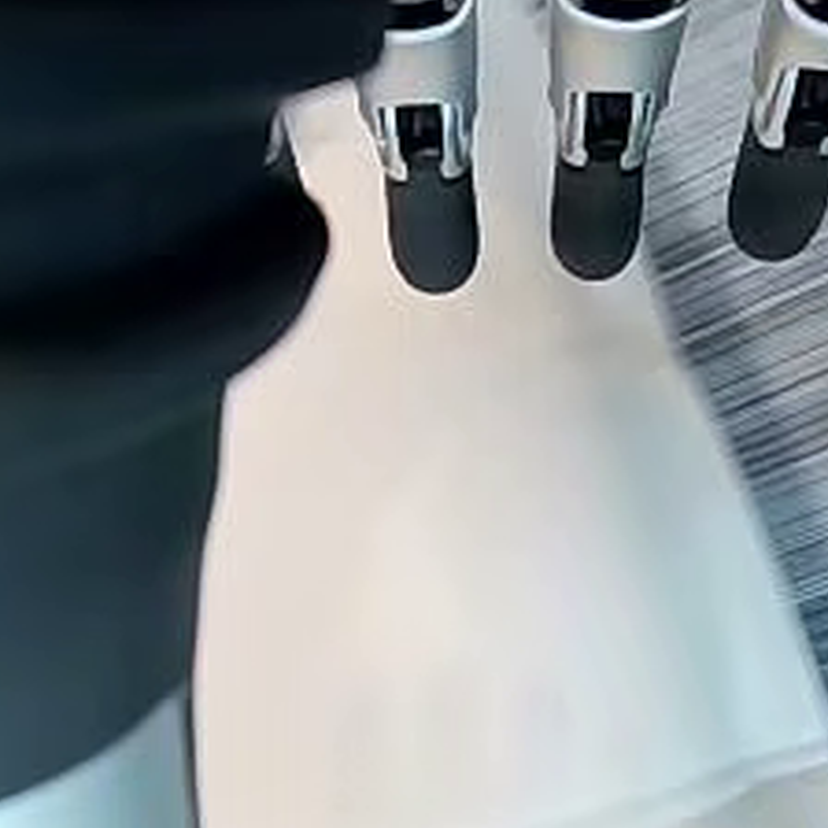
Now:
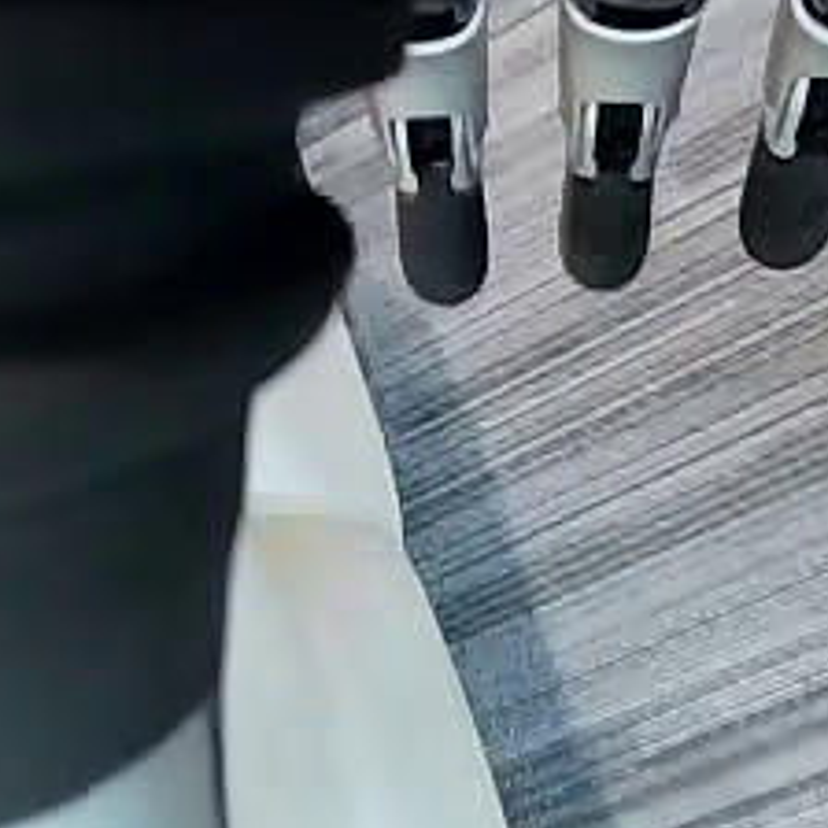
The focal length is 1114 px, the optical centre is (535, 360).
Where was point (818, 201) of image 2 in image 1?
on the gripper
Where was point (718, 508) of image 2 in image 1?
out of view
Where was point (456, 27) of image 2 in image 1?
on the gripper
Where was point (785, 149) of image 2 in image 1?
on the gripper
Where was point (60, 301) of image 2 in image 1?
on the gripper
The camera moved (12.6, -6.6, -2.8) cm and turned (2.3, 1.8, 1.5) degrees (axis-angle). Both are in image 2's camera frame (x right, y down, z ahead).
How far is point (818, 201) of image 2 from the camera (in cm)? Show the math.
In image 1: it moves with the camera, so can't triangulate
Depth by eye ≈ 17.4 cm
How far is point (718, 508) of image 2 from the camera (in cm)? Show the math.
In image 1: out of view, so can't triangulate
Depth by eye ≈ 59.5 cm
